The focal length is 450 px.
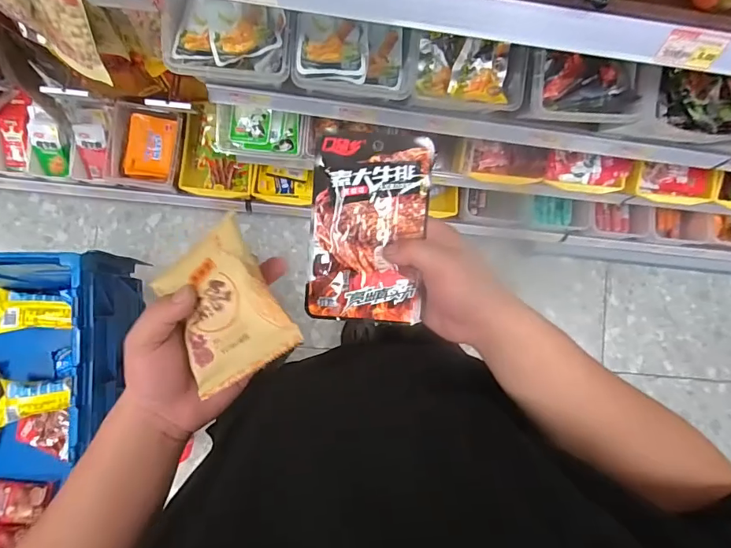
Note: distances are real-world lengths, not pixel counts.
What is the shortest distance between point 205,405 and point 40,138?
1070mm

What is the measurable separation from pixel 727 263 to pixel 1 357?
192.8cm

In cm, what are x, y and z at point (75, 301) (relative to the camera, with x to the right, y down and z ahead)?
(-37.2, 3.5, 56.3)

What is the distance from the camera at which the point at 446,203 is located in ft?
3.916

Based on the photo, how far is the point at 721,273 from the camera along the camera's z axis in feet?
4.951

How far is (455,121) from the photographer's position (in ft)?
2.412

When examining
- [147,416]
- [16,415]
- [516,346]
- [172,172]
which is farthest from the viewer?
[172,172]

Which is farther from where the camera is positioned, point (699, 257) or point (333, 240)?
point (699, 257)

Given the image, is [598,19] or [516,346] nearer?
[516,346]

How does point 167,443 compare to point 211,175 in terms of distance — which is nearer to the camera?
point 167,443

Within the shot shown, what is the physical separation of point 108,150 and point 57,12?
44.3 centimetres

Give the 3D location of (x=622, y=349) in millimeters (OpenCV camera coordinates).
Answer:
(822, 241, 1467)

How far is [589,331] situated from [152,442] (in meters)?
1.420

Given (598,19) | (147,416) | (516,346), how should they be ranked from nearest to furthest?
(147,416), (516,346), (598,19)

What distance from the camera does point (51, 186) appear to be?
3.684 ft

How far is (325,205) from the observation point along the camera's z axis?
373 mm

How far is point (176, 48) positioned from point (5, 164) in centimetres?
85.0

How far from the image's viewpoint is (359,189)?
37.2cm

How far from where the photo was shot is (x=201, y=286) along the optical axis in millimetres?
308

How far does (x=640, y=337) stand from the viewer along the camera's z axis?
4.830ft

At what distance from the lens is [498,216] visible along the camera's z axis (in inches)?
50.29

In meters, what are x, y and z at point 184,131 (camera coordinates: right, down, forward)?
(-0.459, -0.360, 1.121)

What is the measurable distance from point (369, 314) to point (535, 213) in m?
1.030
